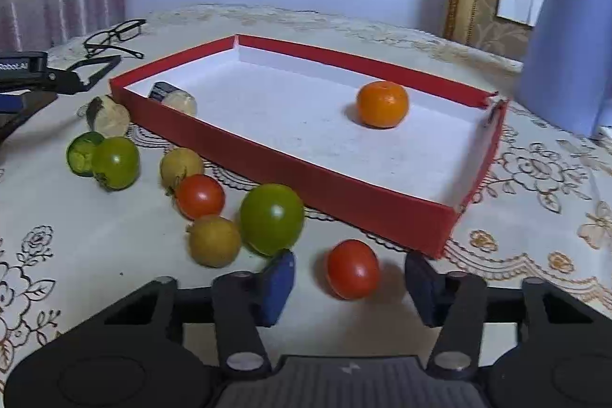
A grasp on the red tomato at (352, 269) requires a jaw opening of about 2.5 cm.
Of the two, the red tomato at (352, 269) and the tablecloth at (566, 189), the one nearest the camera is the red tomato.
